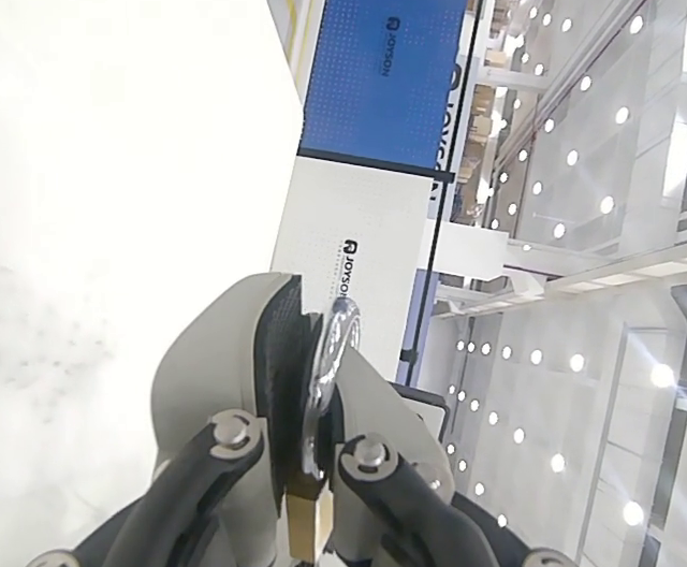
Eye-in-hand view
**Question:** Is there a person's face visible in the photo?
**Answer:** No, none is visible.

**Question:** If I'm looking through this camera, how far away is the surface at (531, 474)?
**Answer:** 6.07 m.

**Question:** From where this photo was taken, how far away is the polished steel shackle at (336, 346)?
**Answer:** 0.12 m.

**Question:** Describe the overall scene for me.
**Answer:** A gripper with grey and black fingers holds a shiny, curved metal piece with a gold-coloured part below it. A plain white surface fills the left side, with blue and white branded panels beyond it. The view is turned sideways, so the ceiling with its many round lights appears on the right of a large indoor space.

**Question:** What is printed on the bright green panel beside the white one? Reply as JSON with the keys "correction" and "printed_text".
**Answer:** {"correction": "The panel beside the white one is blue, not green.", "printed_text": "JOYSON"}

**Question:** Looking at this photo, what's the depth of the surface at (15, 222)?
**Answer:** 0.22 m.

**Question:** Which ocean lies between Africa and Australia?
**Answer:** The Indian Ocean

